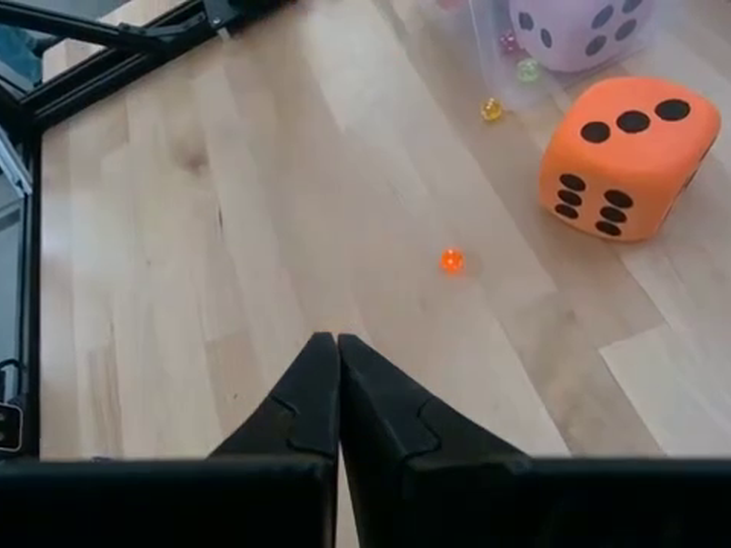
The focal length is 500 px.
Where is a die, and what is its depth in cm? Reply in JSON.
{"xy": [635, 136], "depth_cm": 30.0}
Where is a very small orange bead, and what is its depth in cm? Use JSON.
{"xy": [453, 259], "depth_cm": 38.6}
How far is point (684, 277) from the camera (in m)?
0.329
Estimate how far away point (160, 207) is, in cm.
53.8
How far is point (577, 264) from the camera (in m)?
0.358
